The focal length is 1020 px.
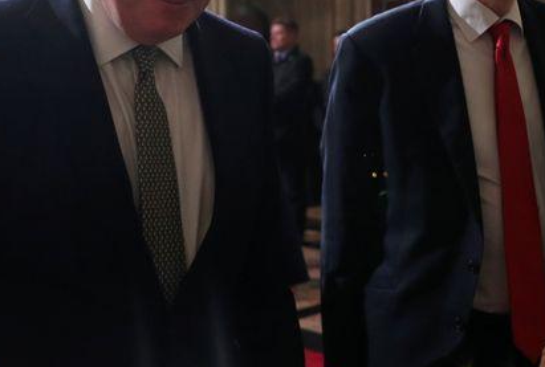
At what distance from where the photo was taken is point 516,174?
1.83m

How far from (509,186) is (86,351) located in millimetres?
897

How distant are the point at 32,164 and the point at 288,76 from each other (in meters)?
5.47

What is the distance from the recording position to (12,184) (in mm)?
1227

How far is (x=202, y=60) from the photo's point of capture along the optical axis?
1.42 meters

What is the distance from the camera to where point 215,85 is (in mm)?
1412

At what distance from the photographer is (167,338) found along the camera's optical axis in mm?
1304

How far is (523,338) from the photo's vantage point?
183cm

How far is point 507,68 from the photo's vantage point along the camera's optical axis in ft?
6.12

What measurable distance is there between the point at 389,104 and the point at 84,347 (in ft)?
2.83

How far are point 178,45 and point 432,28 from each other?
69 centimetres

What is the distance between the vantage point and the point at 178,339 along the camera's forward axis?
1.32m

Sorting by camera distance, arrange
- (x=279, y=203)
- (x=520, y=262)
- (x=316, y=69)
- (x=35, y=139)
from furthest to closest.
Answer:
(x=316, y=69)
(x=520, y=262)
(x=279, y=203)
(x=35, y=139)

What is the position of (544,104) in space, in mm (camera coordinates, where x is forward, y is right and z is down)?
(1866, 494, -145)

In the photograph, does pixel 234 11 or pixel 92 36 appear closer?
pixel 92 36

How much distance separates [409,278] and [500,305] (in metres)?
0.17

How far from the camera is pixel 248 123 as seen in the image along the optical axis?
1.43 m

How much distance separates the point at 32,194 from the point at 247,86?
38 cm

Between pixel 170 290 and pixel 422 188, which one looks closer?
pixel 170 290

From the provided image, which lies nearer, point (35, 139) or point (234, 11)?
point (35, 139)

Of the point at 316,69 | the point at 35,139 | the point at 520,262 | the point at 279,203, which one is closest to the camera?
the point at 35,139

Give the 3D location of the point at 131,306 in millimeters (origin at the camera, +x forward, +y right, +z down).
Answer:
(1261, -173, 152)

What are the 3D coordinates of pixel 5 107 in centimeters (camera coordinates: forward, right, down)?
(123, -33, -9)
